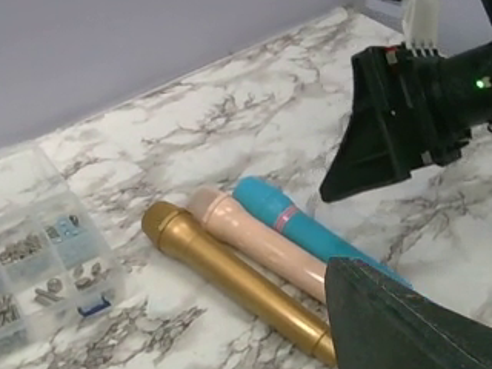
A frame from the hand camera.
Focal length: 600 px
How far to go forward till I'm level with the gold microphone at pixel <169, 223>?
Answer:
About 0.282 metres along the axis.
